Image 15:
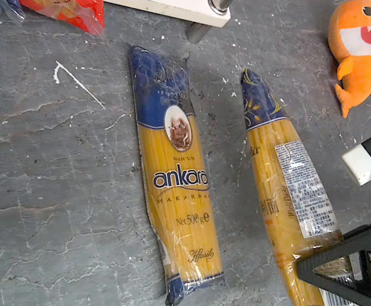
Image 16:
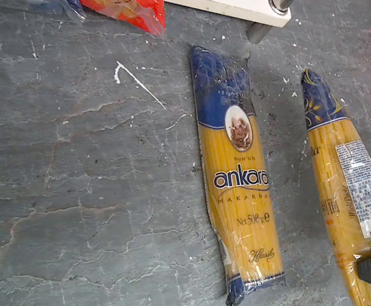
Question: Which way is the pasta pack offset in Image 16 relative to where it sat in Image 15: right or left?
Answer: Right.

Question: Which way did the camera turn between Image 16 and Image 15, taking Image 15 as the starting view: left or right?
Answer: Left.

